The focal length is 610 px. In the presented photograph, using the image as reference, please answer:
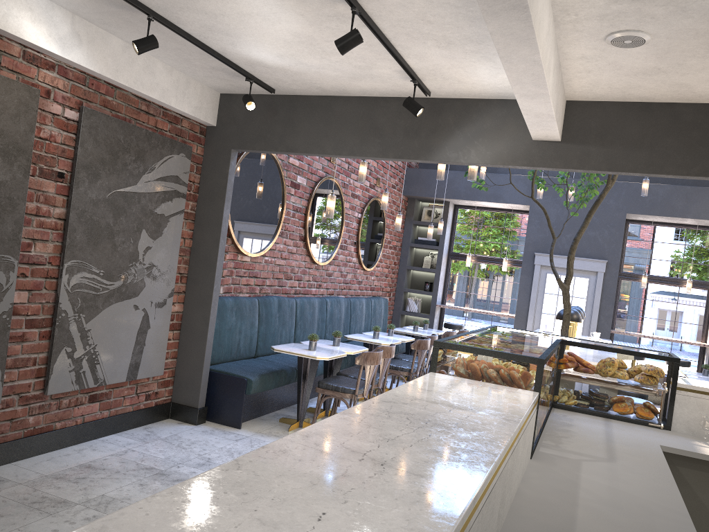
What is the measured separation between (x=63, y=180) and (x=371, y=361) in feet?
9.59

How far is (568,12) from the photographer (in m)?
3.07

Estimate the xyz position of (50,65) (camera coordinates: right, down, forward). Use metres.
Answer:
(-1.99, -1.35, 4.02)

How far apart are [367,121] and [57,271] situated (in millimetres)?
2609

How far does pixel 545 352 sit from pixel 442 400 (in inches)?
39.6

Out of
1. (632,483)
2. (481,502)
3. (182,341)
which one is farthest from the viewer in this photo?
(182,341)

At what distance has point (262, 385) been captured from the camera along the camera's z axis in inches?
225

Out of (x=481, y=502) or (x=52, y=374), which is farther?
(x=52, y=374)

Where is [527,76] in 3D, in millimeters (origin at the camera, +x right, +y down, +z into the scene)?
(902, -1019, 3205)

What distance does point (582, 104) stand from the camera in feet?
14.5

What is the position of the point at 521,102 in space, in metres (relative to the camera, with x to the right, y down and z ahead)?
(1.00, -1.01, 3.67)

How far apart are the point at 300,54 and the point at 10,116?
6.15ft

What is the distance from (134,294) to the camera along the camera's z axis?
16.3 feet

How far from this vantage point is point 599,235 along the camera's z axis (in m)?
9.90

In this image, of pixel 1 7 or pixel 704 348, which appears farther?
pixel 704 348

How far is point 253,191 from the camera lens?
6454 mm

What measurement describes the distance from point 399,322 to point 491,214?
261 cm

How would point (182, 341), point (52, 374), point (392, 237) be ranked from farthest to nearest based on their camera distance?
1. point (392, 237)
2. point (182, 341)
3. point (52, 374)

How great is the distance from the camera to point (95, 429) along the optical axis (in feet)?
15.7

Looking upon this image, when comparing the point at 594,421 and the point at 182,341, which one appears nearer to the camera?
the point at 594,421

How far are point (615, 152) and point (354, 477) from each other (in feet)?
12.3

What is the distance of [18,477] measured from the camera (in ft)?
12.7

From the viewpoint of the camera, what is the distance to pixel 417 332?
9.17 meters
